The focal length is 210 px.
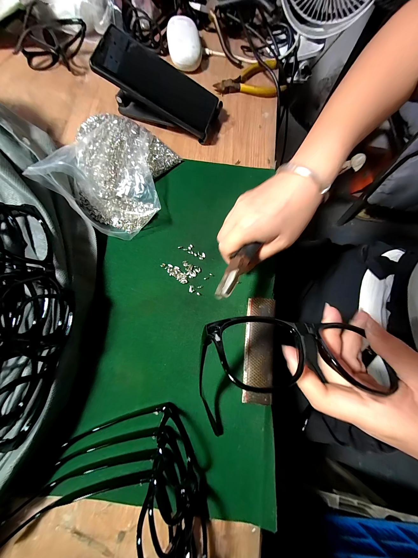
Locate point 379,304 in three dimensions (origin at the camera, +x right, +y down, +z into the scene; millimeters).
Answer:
(234, 34, 282)

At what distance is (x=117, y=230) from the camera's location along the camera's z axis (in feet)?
0.921

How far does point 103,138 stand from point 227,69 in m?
0.279

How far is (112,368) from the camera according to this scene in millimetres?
240

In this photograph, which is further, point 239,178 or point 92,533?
point 239,178

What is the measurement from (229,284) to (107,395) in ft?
0.617

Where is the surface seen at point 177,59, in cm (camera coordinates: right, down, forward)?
(-5.3, -36.6, 34.3)

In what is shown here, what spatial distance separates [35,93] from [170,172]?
10.91 inches

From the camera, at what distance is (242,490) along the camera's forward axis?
8.22 inches

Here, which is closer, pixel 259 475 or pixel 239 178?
pixel 259 475

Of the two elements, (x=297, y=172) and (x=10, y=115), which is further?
(x=10, y=115)

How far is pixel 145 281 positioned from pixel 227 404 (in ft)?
0.579

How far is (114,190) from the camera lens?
27.9cm

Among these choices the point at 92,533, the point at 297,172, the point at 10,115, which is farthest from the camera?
the point at 10,115

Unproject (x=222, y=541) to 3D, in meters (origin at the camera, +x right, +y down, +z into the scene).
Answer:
(0.013, 0.256, 0.201)

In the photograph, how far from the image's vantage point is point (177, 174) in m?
0.305

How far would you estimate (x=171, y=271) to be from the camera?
268 mm

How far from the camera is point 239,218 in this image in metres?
0.197

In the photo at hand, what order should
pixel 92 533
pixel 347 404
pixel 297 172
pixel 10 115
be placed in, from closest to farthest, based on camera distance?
1. pixel 347 404
2. pixel 297 172
3. pixel 92 533
4. pixel 10 115

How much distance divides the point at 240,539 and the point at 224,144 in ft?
1.583

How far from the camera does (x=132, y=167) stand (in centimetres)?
28.2

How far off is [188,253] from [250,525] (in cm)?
29.5

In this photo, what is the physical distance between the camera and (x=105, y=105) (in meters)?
0.335
